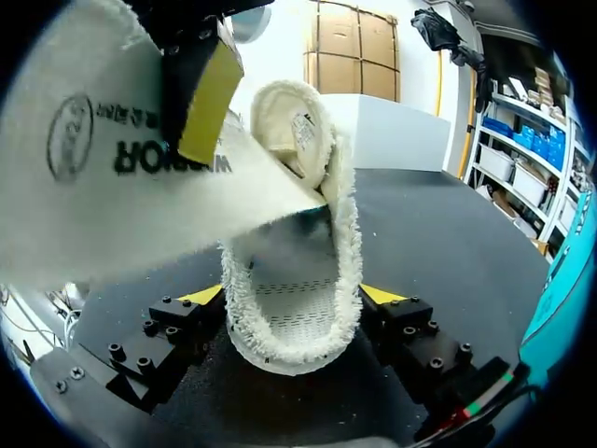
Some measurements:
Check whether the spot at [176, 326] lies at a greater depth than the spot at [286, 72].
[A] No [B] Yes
[A] No
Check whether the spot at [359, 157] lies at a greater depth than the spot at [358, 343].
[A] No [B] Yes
[B] Yes
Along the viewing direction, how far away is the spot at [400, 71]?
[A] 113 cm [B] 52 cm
[A] 113 cm
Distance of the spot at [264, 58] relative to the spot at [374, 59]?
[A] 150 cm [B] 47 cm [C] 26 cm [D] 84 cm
[D] 84 cm
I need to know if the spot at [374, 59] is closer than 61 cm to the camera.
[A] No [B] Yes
[A] No
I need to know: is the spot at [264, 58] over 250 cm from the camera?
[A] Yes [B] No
[B] No
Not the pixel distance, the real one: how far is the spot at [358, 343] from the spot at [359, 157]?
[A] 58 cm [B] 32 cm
[B] 32 cm
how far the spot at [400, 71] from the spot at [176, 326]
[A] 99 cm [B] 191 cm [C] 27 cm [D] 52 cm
[B] 191 cm
